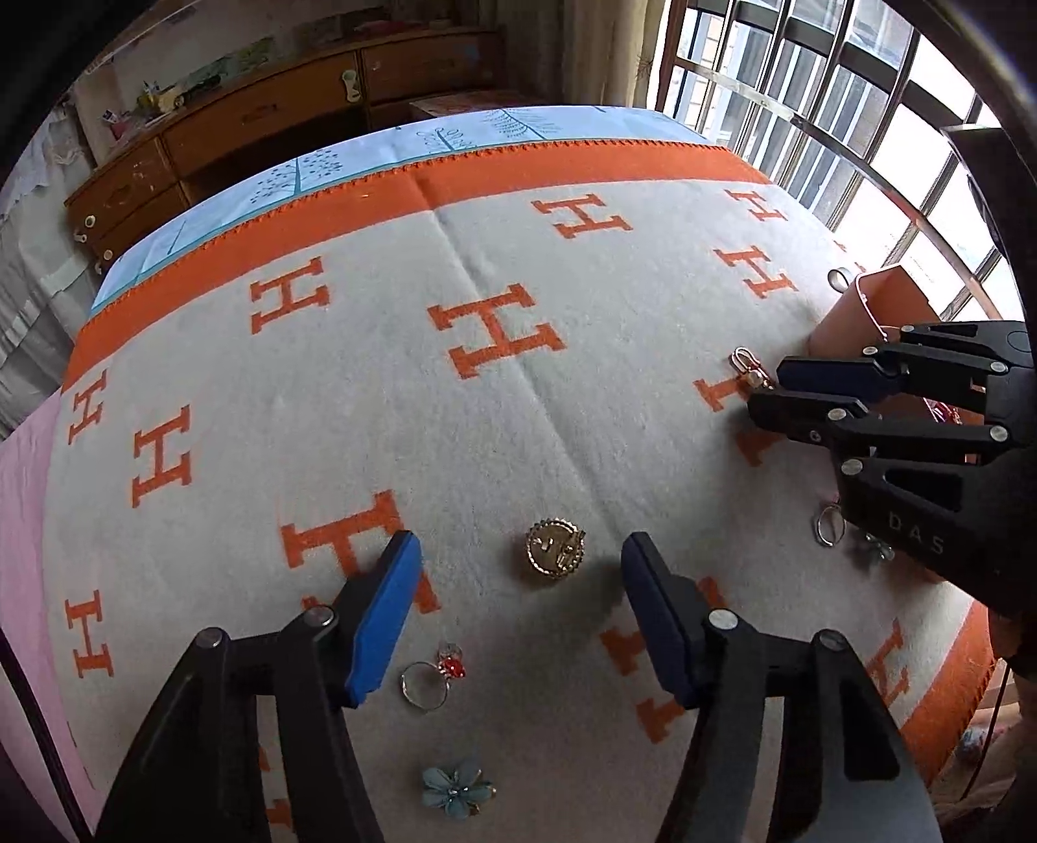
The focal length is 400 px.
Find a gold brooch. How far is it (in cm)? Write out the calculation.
Pixel: (555, 554)
Edges: (552, 579), (556, 518)
Apparent size = sqrt((556 - 552)**2 + (579 - 518)**2) = 61 px
Actual size ~ 2.0 cm
Distance from the camera = focal length * actual size / apparent size = 400 * 2.0 / 61 = 13.1 cm
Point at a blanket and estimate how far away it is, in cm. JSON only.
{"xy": [455, 401], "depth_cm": 15.0}
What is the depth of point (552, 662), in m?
0.110
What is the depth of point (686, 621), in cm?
7.3
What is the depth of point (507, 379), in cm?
15.5
